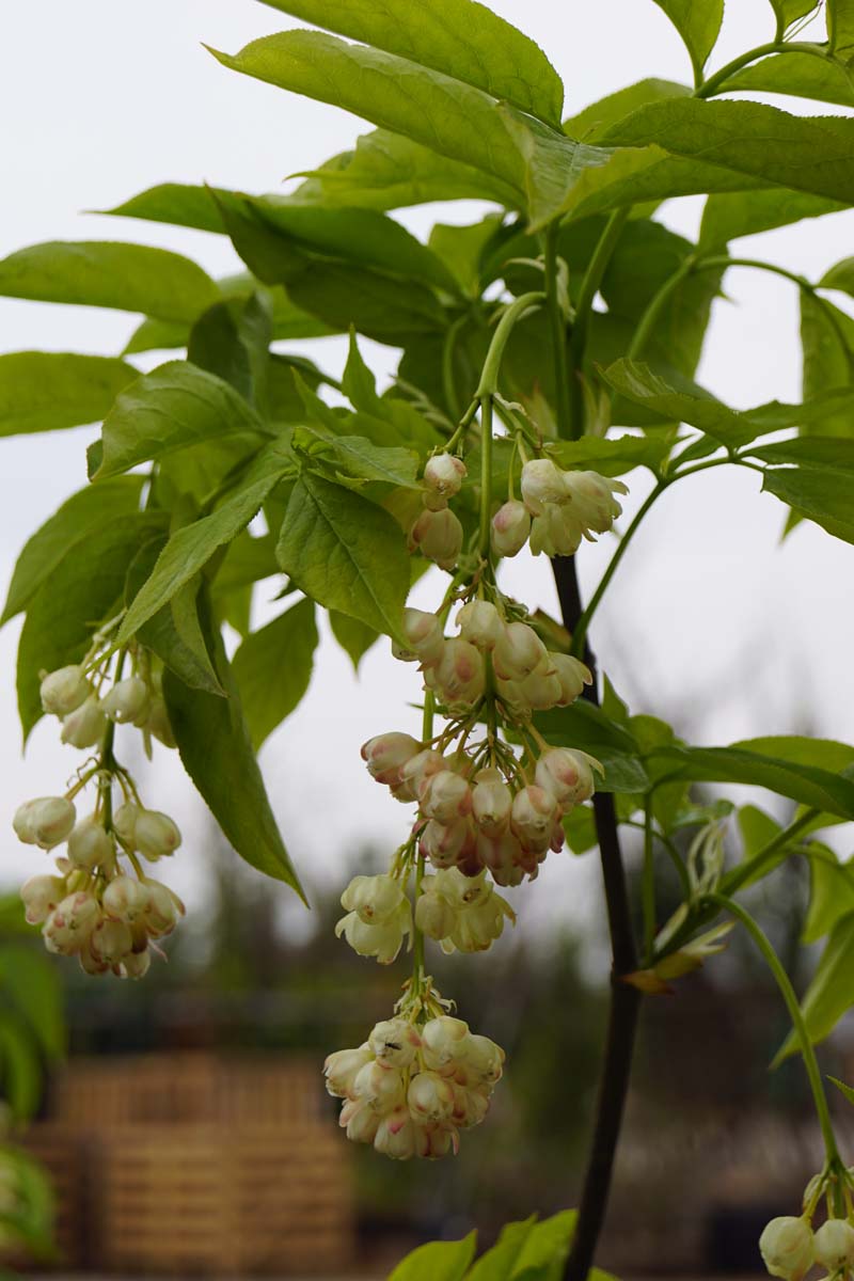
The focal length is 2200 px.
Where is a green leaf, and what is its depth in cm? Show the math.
Position in the image: (386, 95)
Edge pixels: (212, 49), (520, 154)
Span in the image = √((520 - 212)² + (154 - 49)²) = 325 px
Real span ≈ 7.4 cm
Depth = focal length × real span / span in the image = 2200 × 7.4 / 325 = 50.1 cm
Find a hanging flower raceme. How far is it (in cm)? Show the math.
Position in the image: (104, 835)
Edge pixels: (101, 633), (101, 974)
Span in the image = 974 - 633 = 341 px
Real span ≈ 8.6 cm
Depth = focal length × real span / span in the image = 2200 × 8.6 / 341 = 55.5 cm
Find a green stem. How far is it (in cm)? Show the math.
Position in the image: (791, 1012)
Edge pixels: (723, 895), (838, 1160)
Span in the image = √((838 - 723)² + (1160 - 895)²) = 289 px
Real span ≈ 7.6 cm
Depth = focal length × real span / span in the image = 2200 × 7.6 / 289 = 57.9 cm
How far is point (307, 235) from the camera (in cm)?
60.6
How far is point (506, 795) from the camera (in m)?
0.474
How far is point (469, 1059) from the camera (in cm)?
50.6
